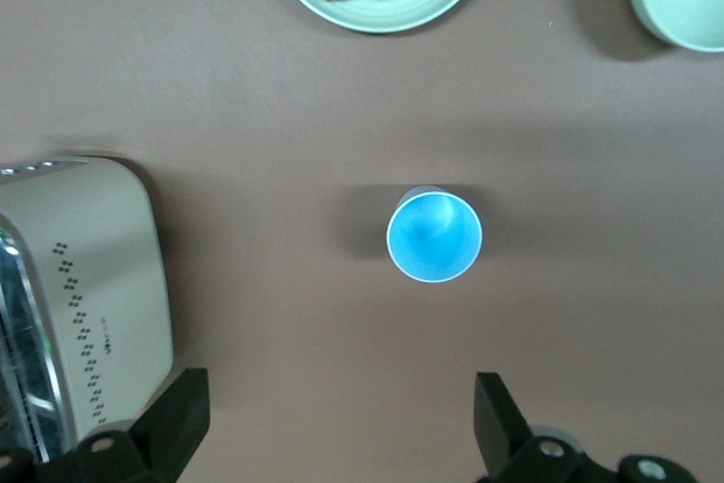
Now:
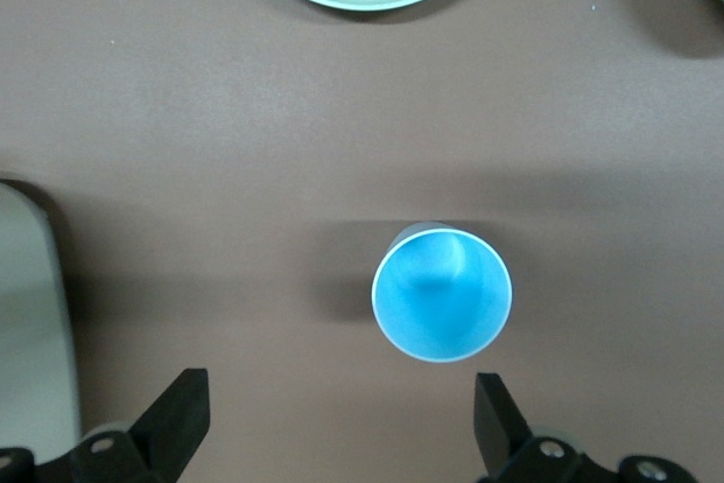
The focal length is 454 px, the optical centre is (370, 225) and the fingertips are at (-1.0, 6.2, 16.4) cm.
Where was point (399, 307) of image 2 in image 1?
[406, 247]
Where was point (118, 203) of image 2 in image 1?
[195, 173]
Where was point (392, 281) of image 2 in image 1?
[400, 229]
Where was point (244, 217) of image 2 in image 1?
[289, 183]
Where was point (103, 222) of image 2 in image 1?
[184, 187]
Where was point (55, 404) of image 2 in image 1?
[156, 322]
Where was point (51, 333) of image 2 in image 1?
[150, 270]
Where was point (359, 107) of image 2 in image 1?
[375, 101]
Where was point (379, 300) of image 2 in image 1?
[391, 243]
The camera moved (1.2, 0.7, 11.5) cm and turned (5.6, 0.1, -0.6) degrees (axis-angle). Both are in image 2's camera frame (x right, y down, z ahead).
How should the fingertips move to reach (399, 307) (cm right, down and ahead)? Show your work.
Match in image 1: (406, 247)
Lens distortion: small
With the camera's turn undone = (406, 247) rotated by (-5.6, -0.1, 0.6) degrees = (405, 292)
Parallax in y = 292 - 307 = -15 px
Pixels from centre = 292 - 225 = 67 px
Depth = (focal length · move down - pixels from centre · move ahead) / parallax = (454 · 0.7 - 67 · 11.5) / (-15) = (317.8 - 770.5) / (-15) = -452.7 / (-15) = 30.2 cm
Right of the camera = (x - centre x) · depth / focal length = (399 - 370) · 30.2 / 454 = 1.9 cm
Down from the camera = (y - centre y) · depth / focal length = (307 - 225) · 30.2 / 454 = 5.5 cm
From the fingertips = (right, down, depth) - fingertips = (1.9, 5.5, 30.2) - (-1.0, 6.2, 16.4) = (2.9, -0.7, 13.8) cm
Would the fingertips close on that exact spot? no
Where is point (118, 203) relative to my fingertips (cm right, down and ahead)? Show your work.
Match in image 1: (195, 173)
Lens distortion: small
With the camera's turn undone = (195, 173) rotated by (-5.6, -0.1, 0.6) degrees = (196, 216)
Parallax in x = 196 - 118 = 78 px
Pixels from centre = 196 - 370 = -174 px
Depth = (focal length · move right - pixels from centre · move ahead) / parallax = (454 · 1.2 - (-174) · 11.5) / 78 = (544.8 - (-2001)) / 78 = 2545.8 / 78 = 32.6 cm
Right of the camera ≈ -18.3 cm
Down from the camera ≈ -1.6 cm
From the fingertips = (right, down, depth) - fingertips = (-18.3, -1.6, 32.6) - (-1.0, 6.2, 16.4) = (-17.3, -7.8, 16.2) cm
Would the fingertips close on that exact spot? no
